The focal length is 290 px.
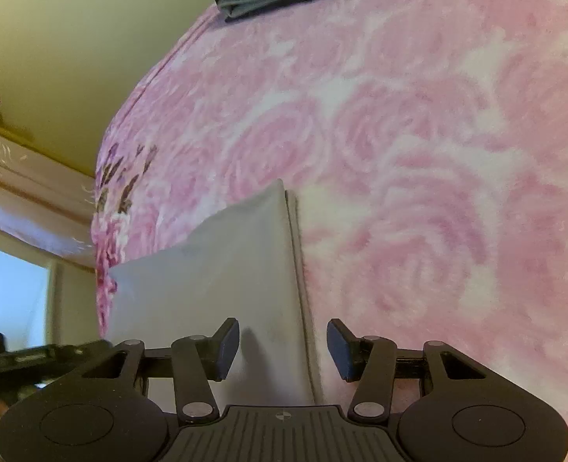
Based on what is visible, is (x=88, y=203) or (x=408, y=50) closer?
(x=408, y=50)

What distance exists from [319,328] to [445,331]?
7.1cm

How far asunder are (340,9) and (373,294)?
1.206 feet

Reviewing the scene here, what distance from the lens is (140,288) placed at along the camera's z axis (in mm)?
275

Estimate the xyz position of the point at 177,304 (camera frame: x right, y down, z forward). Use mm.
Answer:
(-90, 62, 232)

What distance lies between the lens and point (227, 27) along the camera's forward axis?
0.489m

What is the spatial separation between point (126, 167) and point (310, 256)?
41.1cm

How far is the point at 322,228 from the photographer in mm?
187

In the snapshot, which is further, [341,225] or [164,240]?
[164,240]

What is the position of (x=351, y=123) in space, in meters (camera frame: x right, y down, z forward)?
(0.052, -0.085, 0.215)

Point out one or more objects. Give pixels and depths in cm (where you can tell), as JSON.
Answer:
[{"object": "grey cloth", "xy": [225, 266], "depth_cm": 21.6}, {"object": "pink blanket", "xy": [421, 161], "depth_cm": 17.1}, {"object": "pale blue window", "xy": [6, 286]}, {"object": "wall", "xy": [69, 74], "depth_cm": 105.7}]

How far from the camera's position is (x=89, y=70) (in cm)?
111.4

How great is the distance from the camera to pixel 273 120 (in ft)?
0.881

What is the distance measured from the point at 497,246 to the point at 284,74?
10.76 inches

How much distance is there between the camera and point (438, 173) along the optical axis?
161 millimetres

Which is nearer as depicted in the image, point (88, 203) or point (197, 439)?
point (197, 439)

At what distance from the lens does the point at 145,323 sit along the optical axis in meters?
0.249

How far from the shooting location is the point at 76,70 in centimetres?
106.7
